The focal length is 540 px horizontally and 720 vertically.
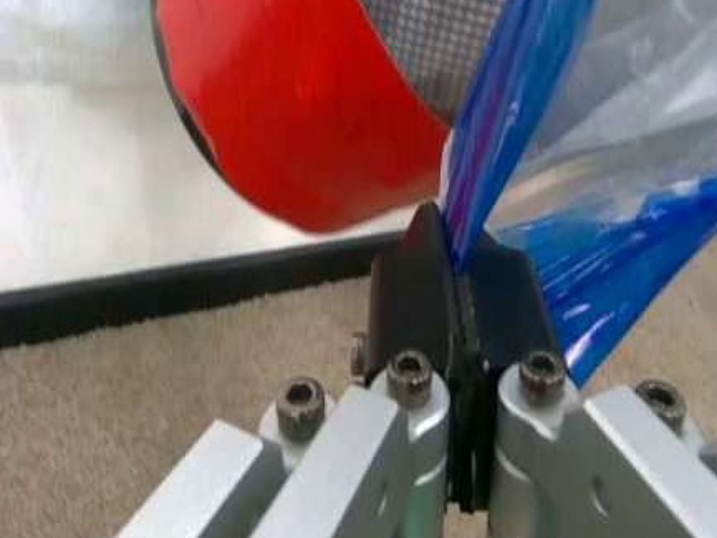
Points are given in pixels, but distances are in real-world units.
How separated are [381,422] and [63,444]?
0.496 metres

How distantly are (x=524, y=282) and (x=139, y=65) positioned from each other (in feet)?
1.183

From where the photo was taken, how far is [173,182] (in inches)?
19.74

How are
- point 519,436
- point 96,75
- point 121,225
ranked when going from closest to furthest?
point 519,436 → point 96,75 → point 121,225

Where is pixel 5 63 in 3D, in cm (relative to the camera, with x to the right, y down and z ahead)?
(-21.9, -9.6, 34.3)

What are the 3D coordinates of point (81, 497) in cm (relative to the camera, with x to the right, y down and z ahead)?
(-23.0, 14.3, 47.0)

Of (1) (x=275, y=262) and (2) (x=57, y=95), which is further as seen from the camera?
(1) (x=275, y=262)

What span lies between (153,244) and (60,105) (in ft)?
0.447

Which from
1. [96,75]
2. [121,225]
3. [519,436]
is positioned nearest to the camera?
[519,436]

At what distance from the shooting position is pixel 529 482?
87mm

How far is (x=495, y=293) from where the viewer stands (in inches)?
4.06

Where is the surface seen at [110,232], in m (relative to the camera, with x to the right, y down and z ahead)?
(-0.225, -0.025, 0.502)

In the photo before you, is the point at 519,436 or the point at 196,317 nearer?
the point at 519,436

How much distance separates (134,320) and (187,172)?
0.142m

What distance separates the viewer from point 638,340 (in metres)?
0.762

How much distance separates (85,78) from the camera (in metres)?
0.375

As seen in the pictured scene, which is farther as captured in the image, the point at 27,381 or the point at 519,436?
the point at 27,381

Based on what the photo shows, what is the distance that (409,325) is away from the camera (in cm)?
10.0

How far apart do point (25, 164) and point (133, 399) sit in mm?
187

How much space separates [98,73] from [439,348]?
363 mm

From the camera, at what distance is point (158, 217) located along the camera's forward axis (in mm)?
516

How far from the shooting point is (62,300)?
1.687 ft

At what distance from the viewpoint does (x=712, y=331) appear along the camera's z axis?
828 mm
